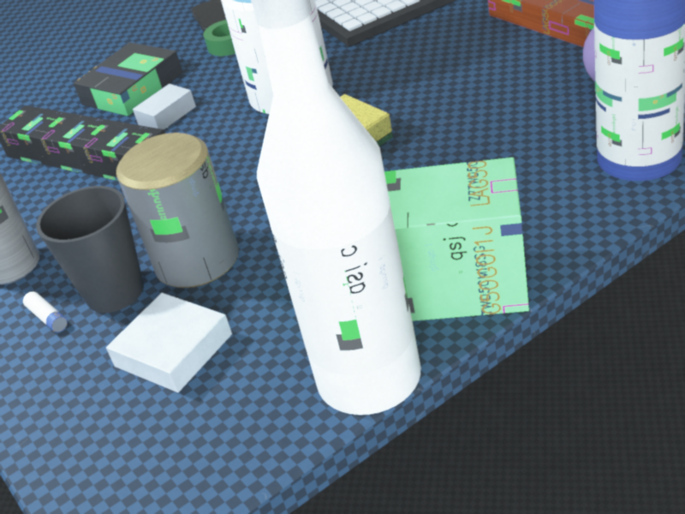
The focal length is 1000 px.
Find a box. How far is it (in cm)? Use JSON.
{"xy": [71, 140], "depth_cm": 98.2}
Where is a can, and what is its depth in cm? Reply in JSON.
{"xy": [178, 209], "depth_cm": 77.6}
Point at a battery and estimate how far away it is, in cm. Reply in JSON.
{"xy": [44, 312], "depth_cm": 81.9}
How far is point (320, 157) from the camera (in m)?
0.567
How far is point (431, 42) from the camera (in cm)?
107.7
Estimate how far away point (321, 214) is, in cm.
58.0
